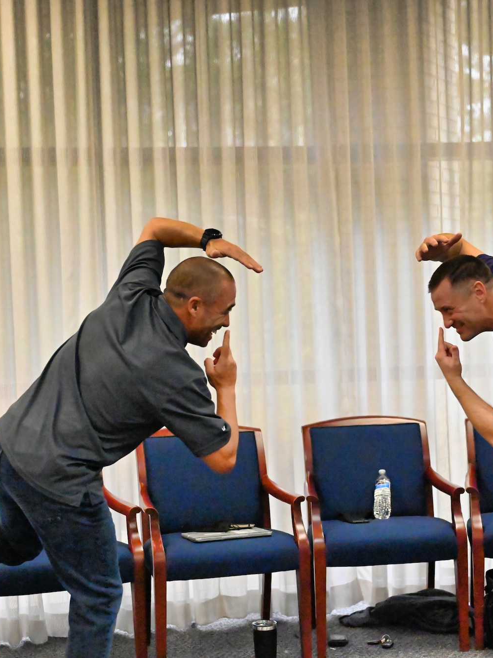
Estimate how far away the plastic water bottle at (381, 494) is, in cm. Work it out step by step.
Edges: (382, 468), (382, 519)
Real span ≈ 24.5 cm
Apparent span = 519 - 468 = 51 px
Focal length ≈ 890 px
Distance from the camera = focal length * real span / apparent span = 890 * 24.5 / 51 = 427.5 cm
